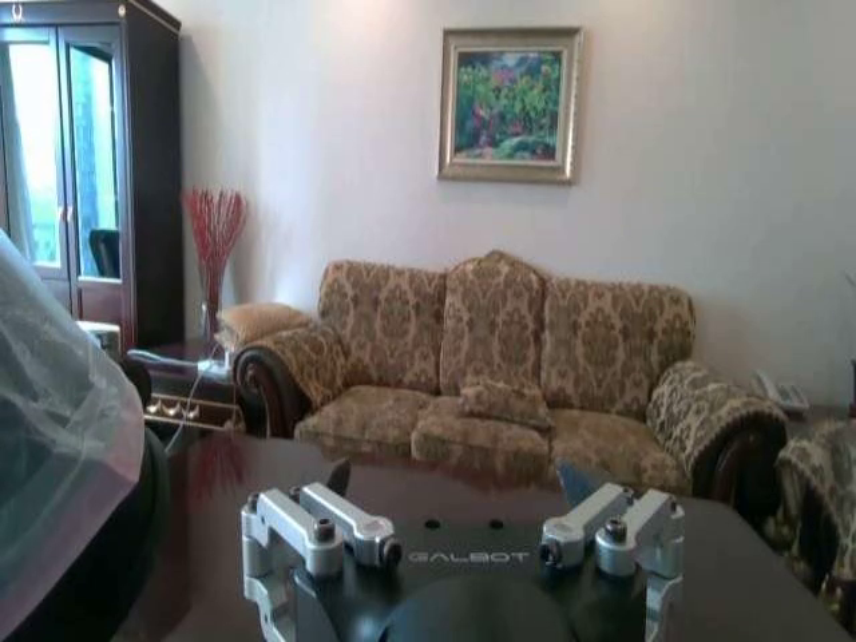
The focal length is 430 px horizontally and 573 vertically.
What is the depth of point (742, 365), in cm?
245.5
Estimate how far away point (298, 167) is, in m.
2.83
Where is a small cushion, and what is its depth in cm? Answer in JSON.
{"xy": [491, 400], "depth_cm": 194.9}
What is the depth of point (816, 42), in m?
2.28
